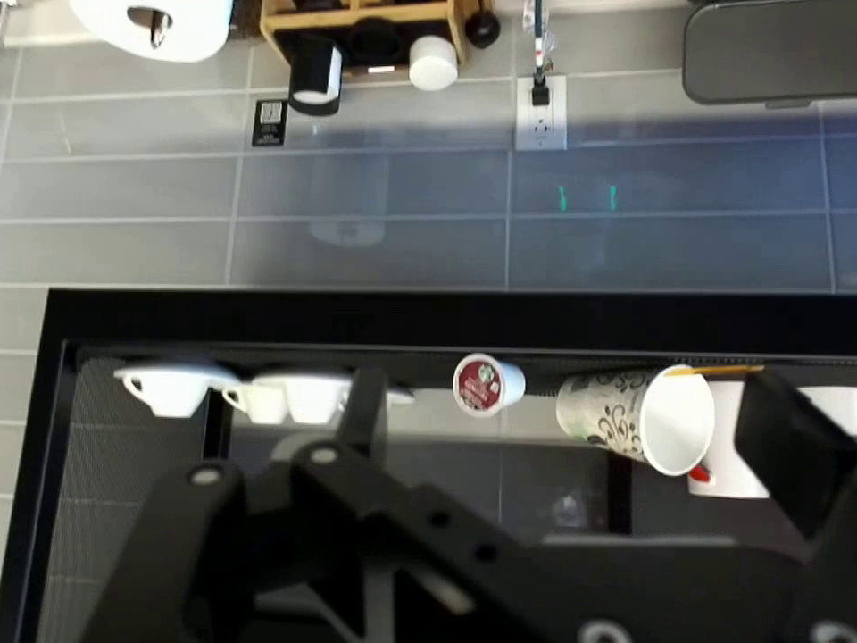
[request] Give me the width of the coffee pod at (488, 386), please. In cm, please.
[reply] 5.7 cm
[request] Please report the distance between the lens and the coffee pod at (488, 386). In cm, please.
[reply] 51.2 cm
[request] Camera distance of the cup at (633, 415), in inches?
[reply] 19.9 in
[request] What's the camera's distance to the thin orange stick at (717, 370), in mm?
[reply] 513 mm
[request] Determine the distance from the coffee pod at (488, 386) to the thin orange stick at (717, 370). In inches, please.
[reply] 7.1 in
